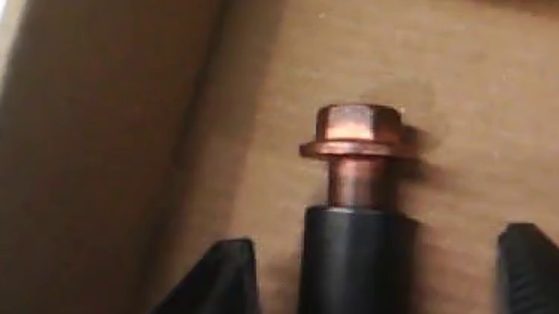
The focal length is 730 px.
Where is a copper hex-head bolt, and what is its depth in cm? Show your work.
Pixel: (361, 137)
Opposite edges: (304, 157), (412, 157)
Size in the image = 412 - 304 = 108 px
True size: about 1.8 cm
Depth = focal length * true size / size in the image = 730 * 1.8 / 108 = 12.2 cm
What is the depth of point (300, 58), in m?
0.15
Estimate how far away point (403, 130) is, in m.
0.14
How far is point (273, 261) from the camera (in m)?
0.14
